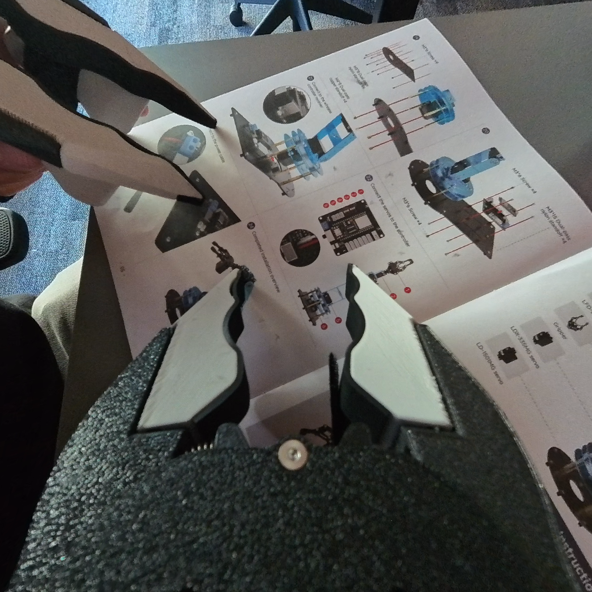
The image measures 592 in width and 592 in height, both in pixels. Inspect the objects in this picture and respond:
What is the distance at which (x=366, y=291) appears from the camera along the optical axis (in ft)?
0.361

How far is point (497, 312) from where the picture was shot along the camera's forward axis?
0.142 metres

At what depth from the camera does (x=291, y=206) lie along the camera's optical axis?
0.541ft

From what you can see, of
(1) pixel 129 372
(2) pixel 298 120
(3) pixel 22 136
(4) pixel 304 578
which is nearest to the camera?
(4) pixel 304 578

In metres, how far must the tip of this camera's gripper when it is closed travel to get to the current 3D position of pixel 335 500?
0.120

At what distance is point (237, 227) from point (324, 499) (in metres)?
0.150

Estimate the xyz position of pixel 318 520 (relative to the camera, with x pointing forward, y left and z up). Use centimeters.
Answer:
(4.3, -0.4, -3.9)

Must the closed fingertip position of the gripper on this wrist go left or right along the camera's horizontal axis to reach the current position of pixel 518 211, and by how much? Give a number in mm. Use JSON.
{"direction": "right", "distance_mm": 141}

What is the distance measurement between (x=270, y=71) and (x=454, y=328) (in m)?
0.228

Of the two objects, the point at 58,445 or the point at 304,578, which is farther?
the point at 58,445

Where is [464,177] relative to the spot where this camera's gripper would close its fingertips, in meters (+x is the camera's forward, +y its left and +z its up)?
(0.012, -0.112, 0.063)

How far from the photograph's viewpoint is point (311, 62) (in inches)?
7.61

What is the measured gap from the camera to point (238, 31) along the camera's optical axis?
46.17 inches

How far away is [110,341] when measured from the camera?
14.8 centimetres

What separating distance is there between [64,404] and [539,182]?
12.57 inches

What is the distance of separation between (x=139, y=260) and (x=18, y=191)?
0.348 feet

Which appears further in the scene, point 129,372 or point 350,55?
point 350,55

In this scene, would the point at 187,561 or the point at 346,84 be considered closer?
the point at 187,561

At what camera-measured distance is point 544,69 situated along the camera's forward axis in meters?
0.182

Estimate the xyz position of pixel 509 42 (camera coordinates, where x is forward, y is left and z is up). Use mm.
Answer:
(189, -162, 193)

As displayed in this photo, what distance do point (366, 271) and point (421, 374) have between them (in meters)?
0.087

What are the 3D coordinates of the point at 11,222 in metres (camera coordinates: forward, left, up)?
(0.253, 0.289, 0.075)

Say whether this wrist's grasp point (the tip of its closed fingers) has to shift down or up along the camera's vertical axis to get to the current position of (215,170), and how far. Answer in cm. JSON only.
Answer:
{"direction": "up", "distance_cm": 7.3}

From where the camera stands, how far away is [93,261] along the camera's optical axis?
6.35 inches

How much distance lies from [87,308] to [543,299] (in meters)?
0.271

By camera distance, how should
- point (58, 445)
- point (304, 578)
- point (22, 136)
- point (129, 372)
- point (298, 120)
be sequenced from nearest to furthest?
1. point (304, 578)
2. point (129, 372)
3. point (22, 136)
4. point (58, 445)
5. point (298, 120)

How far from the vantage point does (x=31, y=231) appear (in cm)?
97.5
